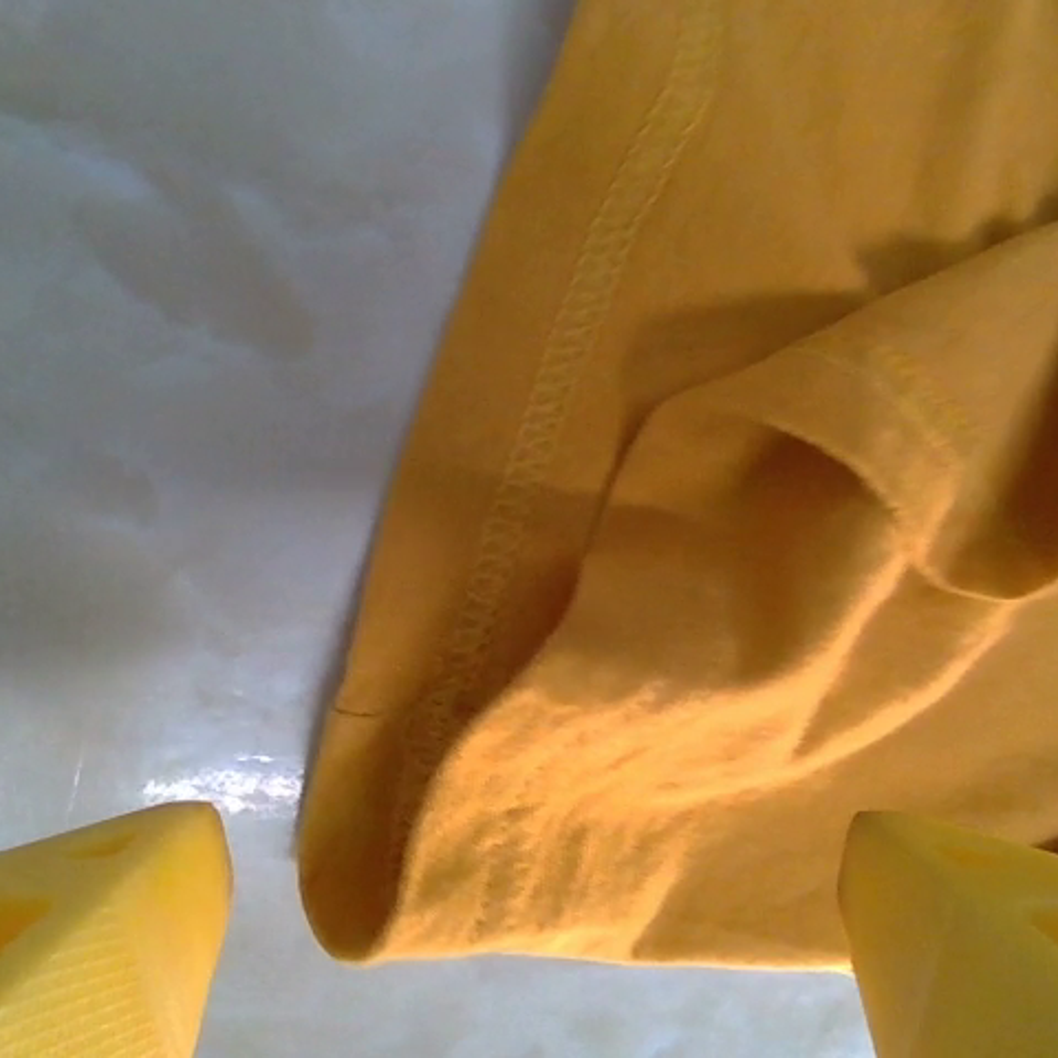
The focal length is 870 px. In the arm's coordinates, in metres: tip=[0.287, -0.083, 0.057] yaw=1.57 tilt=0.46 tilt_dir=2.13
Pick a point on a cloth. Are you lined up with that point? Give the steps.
Cloth: pixel (818, 494)
Spot straight below the gripper: (460, 750)
Gap right in the image ≈ 0.057 m
Gap up in the image ≈ 0.031 m
Image right, in the arm's axes = (cos(yaw), sin(yaw)) = (cos(1.57), sin(1.57)) = (0.001, 1.000)
Image up, in the arm's axes = (-sin(yaw), cos(yaw)) = (-1.000, 0.001)
Move = gap right * image right + gap up * image up = 0.057 * (0.001, 1.000) + 0.031 * (-1.000, 0.001) = (-0.031, 0.057) m
Goal = tip + move = (0.287, -0.083) + (-0.031, 0.057) = (0.256, -0.026) m
Length of the move = sqrt((-0.031)^2 + 0.057^2) = 0.065 m
Lined up (within 0.02 m)? 0.065 >= 0.02, so no
